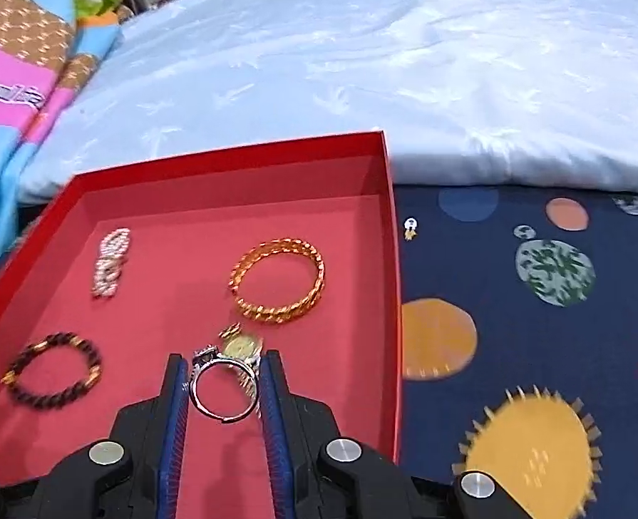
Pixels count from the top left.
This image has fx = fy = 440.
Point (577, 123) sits 27.7 centimetres from the camera.
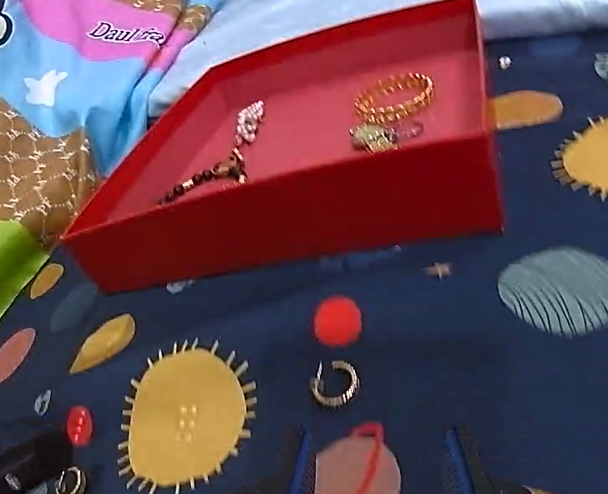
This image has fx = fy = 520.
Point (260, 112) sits 42.0 centimetres from the camera.
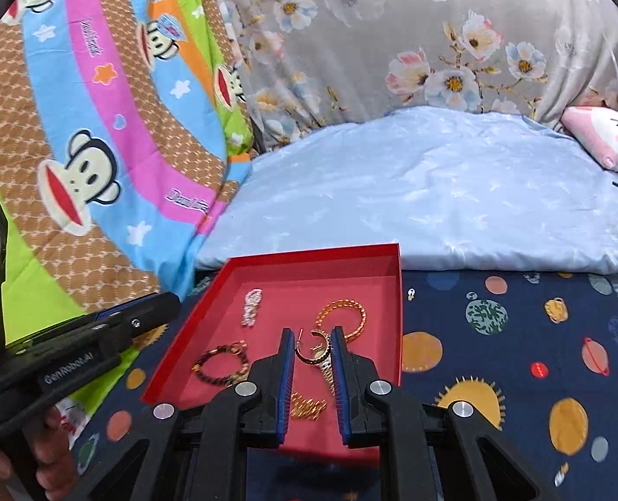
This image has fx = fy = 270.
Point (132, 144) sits 49.7 centimetres from the camera.
